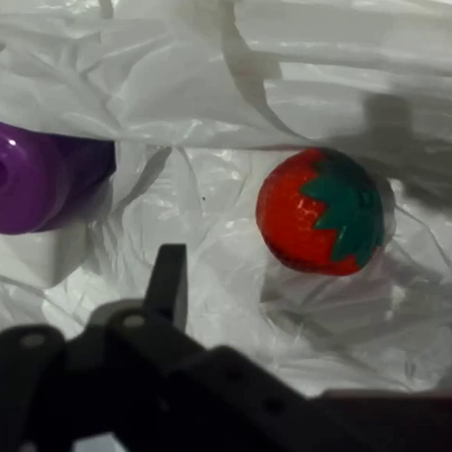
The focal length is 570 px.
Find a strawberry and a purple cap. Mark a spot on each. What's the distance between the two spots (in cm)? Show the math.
Strawberry: at (319, 207), depth: about 18.4 cm
Purple cap: at (22, 174), depth: about 20.1 cm
Difference in the image plane: about 10.3 cm
Depth difference = 20.1 - 18.4 = 1.7 cm
Distance = sqrt(difference in the image plane^2 + depth difference^2) = sqrt(10.3^2 + 1.7^2) = 10.4 cm
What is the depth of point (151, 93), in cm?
17.3
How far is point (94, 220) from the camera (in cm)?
24.9
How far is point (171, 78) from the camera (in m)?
0.168
